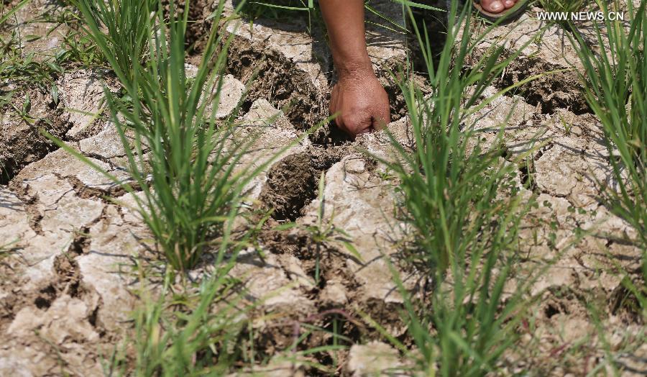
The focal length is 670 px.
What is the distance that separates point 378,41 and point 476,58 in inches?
14.5

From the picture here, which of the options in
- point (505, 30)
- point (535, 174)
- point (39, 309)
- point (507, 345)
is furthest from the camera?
point (505, 30)

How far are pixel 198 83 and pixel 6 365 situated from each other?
0.80 meters

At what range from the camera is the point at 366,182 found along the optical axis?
79.6 inches

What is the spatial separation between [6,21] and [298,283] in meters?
1.73

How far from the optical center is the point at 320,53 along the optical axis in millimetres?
2455

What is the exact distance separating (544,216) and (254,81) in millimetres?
1151

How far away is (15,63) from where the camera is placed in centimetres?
237

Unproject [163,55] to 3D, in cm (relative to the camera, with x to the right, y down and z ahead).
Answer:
(-44, -36, 184)

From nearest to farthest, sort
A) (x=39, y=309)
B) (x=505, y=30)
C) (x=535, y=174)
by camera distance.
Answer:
(x=39, y=309) → (x=535, y=174) → (x=505, y=30)

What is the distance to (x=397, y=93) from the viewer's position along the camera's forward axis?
2395 millimetres

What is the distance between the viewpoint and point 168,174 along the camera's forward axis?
5.78 feet

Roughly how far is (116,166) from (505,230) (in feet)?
3.88

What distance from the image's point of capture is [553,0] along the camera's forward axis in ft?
8.36

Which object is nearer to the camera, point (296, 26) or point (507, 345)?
point (507, 345)

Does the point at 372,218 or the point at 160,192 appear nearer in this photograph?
the point at 160,192

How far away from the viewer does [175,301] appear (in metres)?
1.61

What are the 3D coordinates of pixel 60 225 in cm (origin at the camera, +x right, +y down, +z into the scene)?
(-74, 10, 189)

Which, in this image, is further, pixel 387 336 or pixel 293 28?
pixel 293 28

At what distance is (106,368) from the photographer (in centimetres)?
154

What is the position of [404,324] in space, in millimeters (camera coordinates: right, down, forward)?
(201, 338, 1675)

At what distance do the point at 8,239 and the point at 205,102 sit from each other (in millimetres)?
666

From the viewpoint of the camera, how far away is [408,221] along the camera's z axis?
1.76 m
